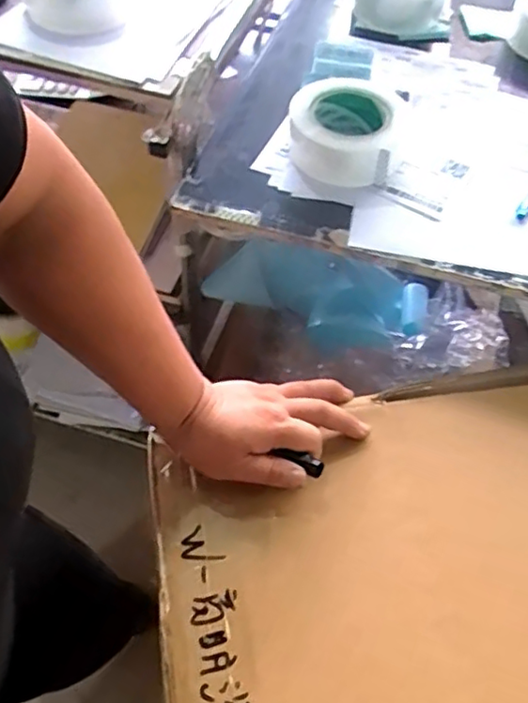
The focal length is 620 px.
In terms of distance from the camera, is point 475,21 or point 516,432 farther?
point 475,21

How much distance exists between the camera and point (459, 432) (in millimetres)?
550

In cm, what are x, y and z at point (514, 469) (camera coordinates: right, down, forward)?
(21.4, 10.1, 53.0)

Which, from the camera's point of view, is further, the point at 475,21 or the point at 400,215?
the point at 475,21

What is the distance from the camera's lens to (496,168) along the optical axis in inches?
26.49

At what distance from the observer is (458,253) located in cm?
60.8

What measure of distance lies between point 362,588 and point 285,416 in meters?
0.143

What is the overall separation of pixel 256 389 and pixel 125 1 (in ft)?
2.305

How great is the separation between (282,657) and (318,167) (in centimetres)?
48.9

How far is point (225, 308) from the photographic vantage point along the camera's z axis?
3.856 ft

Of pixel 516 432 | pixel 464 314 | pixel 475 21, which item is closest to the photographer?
pixel 516 432

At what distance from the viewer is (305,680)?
43.2 centimetres

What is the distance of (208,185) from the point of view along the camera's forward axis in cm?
68.5

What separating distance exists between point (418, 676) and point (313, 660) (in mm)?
75

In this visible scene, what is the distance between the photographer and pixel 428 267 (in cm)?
60.0

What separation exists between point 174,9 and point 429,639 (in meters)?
0.862

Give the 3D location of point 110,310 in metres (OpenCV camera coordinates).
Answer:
(-0.108, -0.029, 0.440)

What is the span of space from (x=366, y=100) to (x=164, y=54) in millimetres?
364

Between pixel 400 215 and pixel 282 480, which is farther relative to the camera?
pixel 400 215

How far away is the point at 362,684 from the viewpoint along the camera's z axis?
1.429 feet

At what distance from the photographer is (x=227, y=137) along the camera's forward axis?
74.1cm

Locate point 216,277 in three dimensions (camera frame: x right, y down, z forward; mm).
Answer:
(-79, -124, 1036)

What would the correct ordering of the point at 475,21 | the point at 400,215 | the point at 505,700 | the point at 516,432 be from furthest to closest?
the point at 475,21
the point at 400,215
the point at 516,432
the point at 505,700
